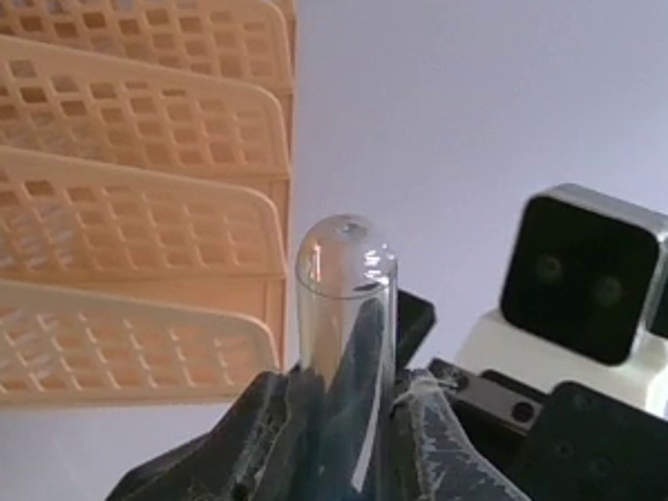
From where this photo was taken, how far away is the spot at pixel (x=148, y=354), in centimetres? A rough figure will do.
51

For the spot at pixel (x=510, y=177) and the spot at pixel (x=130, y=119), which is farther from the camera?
spot at pixel (x=510, y=177)

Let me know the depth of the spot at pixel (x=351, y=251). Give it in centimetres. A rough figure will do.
12

